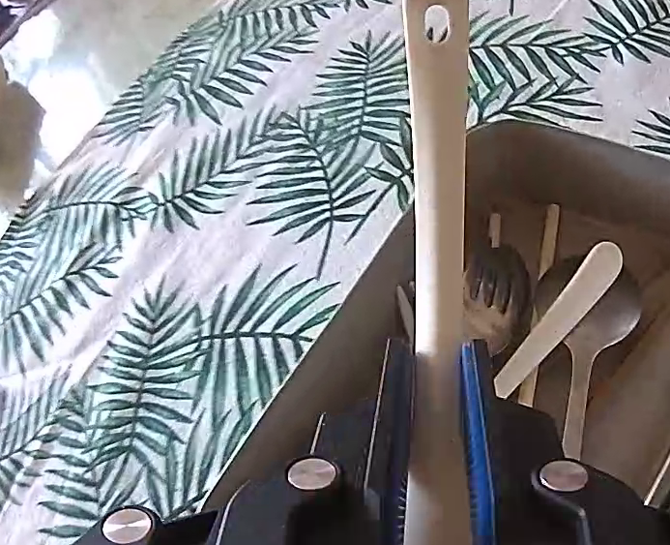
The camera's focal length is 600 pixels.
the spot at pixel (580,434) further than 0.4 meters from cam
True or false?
False.

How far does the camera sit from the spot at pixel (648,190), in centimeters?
20.4

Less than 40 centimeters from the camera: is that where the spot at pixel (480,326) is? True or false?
True.

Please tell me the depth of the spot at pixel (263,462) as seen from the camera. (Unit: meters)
0.201

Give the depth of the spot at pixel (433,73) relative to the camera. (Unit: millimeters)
130

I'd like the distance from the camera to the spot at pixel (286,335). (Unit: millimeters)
280

